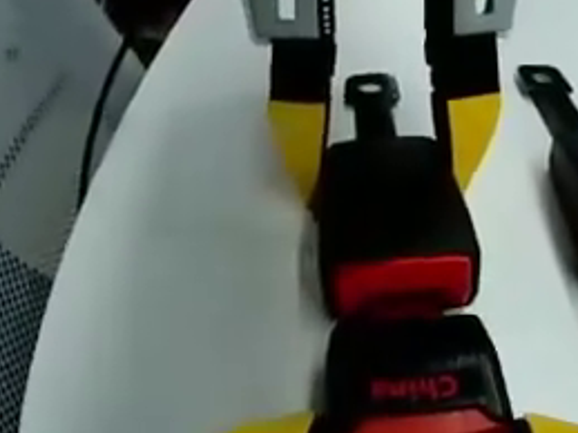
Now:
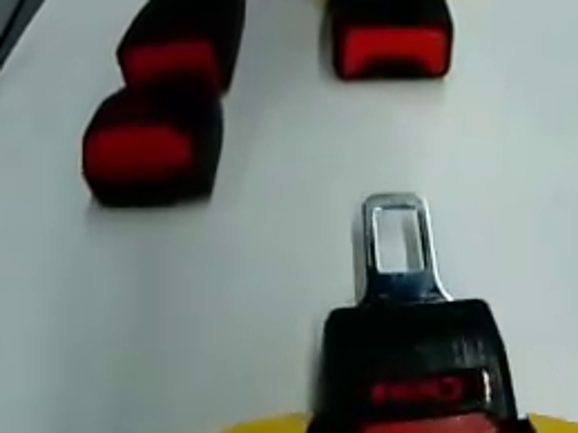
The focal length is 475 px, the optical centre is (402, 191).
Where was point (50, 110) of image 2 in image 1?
[180, 321]
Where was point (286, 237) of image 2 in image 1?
out of view
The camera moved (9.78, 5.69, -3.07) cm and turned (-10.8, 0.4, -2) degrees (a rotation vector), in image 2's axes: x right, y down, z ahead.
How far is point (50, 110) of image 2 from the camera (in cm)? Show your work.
Same point in image 1: (180, 321)
Lens distortion: too large to triangulate
Depth ≈ 19.3 cm
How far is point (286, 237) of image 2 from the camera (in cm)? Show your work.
Same point in image 1: out of view, so can't triangulate
Depth ≈ 16.6 cm
